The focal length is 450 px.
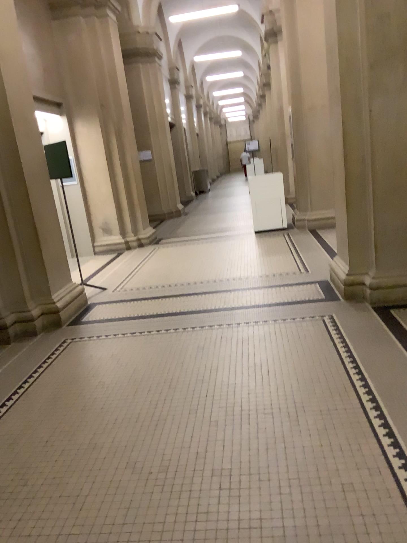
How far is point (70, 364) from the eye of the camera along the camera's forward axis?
138 inches

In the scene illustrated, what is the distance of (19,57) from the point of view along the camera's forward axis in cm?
408

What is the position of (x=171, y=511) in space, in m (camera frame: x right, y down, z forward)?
(-0.14, 1.02, 1.90)

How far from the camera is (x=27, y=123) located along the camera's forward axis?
424 cm

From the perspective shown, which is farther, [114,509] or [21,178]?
[21,178]

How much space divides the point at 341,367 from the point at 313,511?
123cm

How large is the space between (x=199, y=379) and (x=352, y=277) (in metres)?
1.97

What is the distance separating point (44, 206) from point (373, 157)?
3.14 metres

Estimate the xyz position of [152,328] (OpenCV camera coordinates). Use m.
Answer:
(-0.46, 0.53, 4.02)

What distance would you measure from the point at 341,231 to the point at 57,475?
322 cm

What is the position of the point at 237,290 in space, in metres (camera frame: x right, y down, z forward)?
(0.35, 0.22, 4.73)

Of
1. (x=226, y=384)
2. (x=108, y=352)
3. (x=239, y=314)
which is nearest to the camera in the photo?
(x=226, y=384)

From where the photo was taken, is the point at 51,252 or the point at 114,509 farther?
the point at 51,252

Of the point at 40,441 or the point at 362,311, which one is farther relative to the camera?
the point at 362,311

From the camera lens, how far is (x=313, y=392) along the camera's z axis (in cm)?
265

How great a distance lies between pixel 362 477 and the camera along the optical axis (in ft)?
6.36

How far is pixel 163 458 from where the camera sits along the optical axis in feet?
7.38

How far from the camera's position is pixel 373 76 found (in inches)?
142

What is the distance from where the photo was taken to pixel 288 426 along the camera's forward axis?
7.76ft

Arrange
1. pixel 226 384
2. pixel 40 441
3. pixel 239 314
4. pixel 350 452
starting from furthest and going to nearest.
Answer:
pixel 239 314
pixel 226 384
pixel 40 441
pixel 350 452

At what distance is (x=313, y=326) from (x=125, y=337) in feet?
5.30

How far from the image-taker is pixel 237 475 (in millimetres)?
2059

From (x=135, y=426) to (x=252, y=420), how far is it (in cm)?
66
